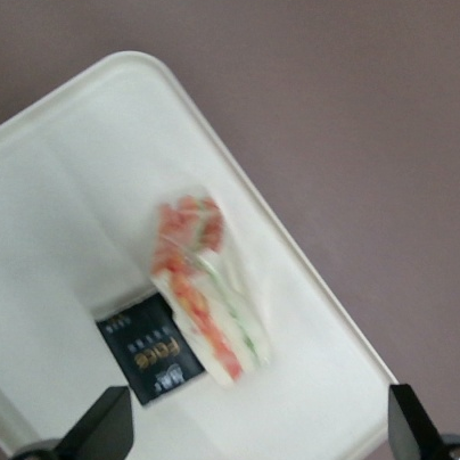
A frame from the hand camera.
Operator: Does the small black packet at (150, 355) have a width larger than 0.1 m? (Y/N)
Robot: N
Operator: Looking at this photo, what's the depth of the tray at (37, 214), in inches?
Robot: 13.2 in
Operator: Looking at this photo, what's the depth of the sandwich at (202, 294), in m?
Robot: 0.337 m
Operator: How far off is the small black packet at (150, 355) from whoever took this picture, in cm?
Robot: 32.4 cm
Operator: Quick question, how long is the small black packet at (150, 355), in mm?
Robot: 70 mm
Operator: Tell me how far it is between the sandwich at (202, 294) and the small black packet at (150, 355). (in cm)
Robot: 5.8 cm
